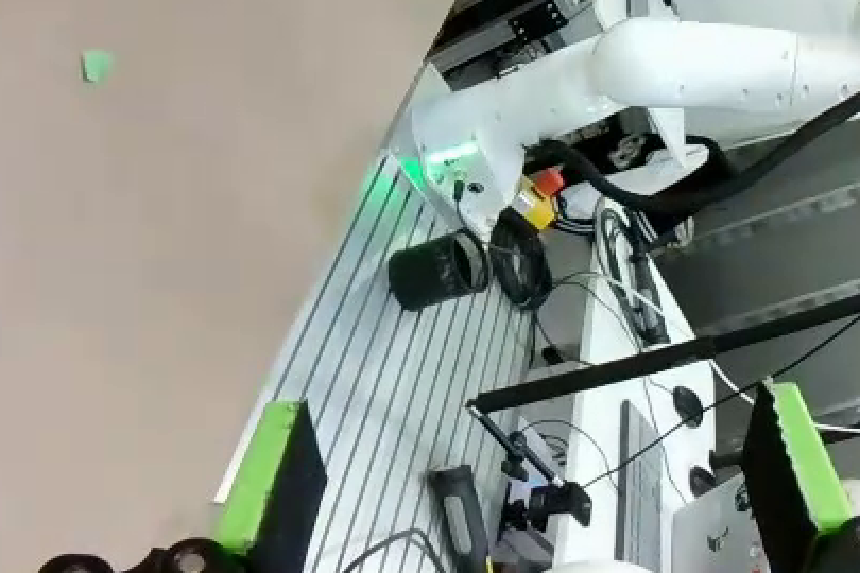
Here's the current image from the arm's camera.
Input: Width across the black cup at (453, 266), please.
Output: 73 mm
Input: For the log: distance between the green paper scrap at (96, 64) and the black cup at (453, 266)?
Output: 541 mm
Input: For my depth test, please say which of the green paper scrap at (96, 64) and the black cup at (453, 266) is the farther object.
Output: the black cup
